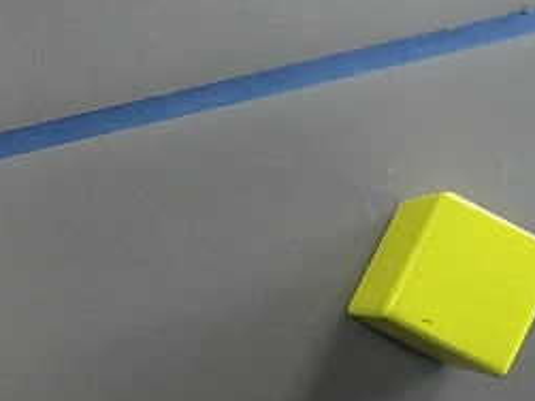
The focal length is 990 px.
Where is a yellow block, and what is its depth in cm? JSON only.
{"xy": [457, 282], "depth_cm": 34.3}
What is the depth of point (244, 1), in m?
0.386
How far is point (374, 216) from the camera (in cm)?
39.0
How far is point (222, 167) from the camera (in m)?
0.386
